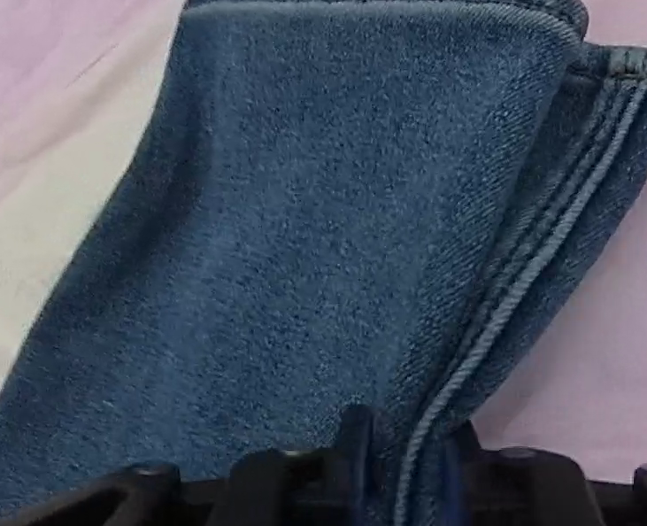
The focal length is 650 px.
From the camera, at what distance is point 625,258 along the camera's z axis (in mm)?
171

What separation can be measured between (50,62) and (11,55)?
0.171ft

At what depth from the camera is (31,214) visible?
0.350 metres

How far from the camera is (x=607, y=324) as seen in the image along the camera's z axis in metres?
0.166

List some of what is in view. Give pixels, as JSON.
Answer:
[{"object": "hems", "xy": [397, 2]}]

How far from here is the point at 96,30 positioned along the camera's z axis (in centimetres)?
40.2

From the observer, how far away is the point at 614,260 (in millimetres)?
172

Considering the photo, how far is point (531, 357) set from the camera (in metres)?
0.172

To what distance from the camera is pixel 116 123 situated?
345 mm

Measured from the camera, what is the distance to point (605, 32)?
0.203 m

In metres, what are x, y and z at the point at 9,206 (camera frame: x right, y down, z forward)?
(-0.192, -0.034, 0.366)

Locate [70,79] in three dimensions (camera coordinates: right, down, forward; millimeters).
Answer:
(-166, -117, 393)
